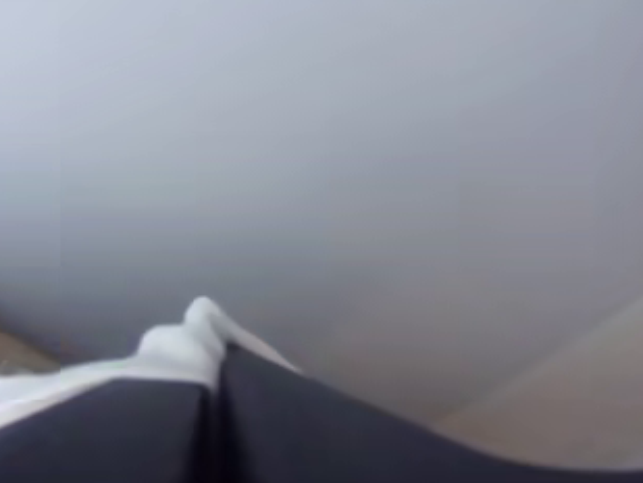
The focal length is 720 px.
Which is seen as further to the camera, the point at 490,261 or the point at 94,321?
the point at 490,261

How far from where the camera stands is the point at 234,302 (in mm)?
927

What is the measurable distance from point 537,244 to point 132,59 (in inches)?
25.81

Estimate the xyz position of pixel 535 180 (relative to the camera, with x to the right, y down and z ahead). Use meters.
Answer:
(0.287, -0.077, 0.927)

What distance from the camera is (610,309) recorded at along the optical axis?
4.062ft

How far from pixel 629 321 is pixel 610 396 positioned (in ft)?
1.039

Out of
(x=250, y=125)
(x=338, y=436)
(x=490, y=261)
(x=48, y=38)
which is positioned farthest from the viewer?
(x=490, y=261)

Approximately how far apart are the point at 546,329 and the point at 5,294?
882mm

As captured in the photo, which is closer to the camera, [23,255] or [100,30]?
[100,30]

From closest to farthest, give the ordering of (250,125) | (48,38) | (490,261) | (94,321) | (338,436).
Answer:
(338,436), (48,38), (250,125), (94,321), (490,261)

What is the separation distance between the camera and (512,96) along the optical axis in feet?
2.671

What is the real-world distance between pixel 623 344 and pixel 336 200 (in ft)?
2.734

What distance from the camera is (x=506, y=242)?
1004mm

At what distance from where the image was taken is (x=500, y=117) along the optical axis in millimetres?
830

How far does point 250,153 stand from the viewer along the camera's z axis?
76.2cm

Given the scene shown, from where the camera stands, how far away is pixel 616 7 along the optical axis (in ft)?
2.502

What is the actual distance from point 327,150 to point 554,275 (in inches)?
19.83

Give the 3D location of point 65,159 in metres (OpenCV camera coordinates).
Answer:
(-0.261, -0.083, 0.699)

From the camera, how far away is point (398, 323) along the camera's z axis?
1.065 metres

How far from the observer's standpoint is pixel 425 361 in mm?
1167

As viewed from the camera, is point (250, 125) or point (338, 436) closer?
point (338, 436)

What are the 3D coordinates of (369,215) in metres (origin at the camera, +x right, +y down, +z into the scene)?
(0.059, -0.031, 0.883)

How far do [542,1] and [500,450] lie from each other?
111.9cm
